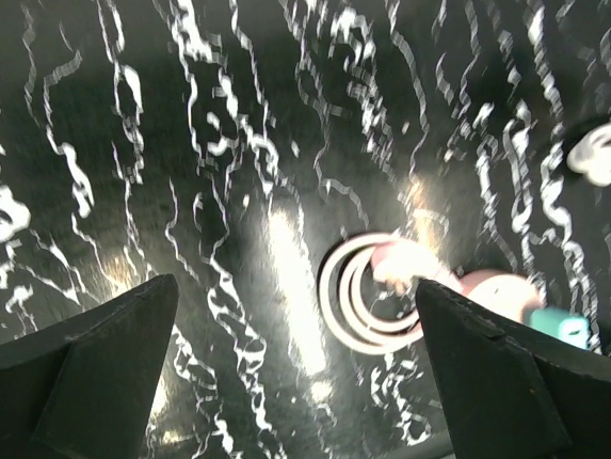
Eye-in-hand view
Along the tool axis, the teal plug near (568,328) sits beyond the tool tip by 7.9 centimetres.
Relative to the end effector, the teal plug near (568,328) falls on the right.
